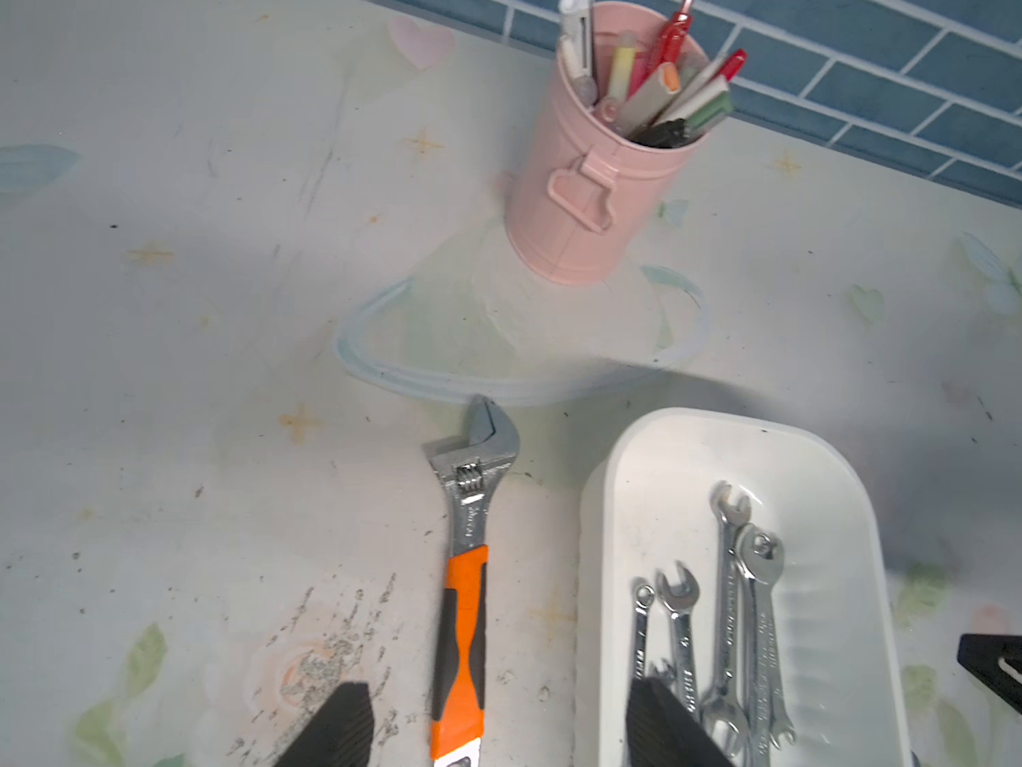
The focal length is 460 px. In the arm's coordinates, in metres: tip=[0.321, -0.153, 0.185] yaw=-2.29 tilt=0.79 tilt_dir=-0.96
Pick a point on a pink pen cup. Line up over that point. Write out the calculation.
Pink pen cup: at (592, 185)
Where the gripper would land: (427, 610)
Gap right in the image ≈ 0.074 m
Gap up in the image ≈ 0.212 m
Image right, in the arm's axes = (cos(yaw), sin(yaw)) = (cos(-2.29), sin(-2.29)) = (-0.659, -0.752)
Image up, in the arm's axes = (-sin(yaw), cos(yaw)) = (0.752, -0.659)
Move = gap right × image right + gap up × image up = 0.074 × (-0.659, -0.752) + 0.212 × (0.752, -0.659) = (0.111, -0.195) m
Target = tip + move = (0.321, -0.153) + (0.111, -0.195) = (0.432, -0.348) m
Length of the move = √(0.111² + (-0.195)²) = 0.224 m
Lined up before the move (within 0.02 m)? 0.224 ≥ 0.02, so no
